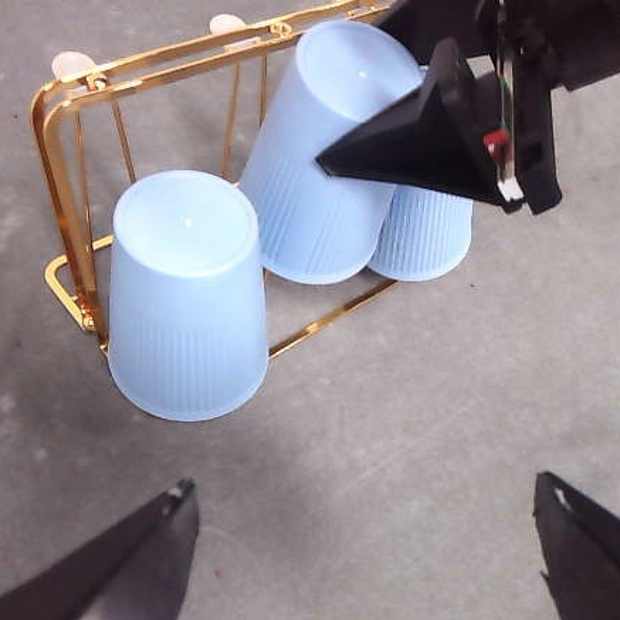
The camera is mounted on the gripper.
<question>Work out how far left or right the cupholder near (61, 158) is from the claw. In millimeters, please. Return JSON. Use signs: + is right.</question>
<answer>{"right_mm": -128}</answer>
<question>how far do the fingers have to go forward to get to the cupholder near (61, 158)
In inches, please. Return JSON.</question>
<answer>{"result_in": 6.8}</answer>
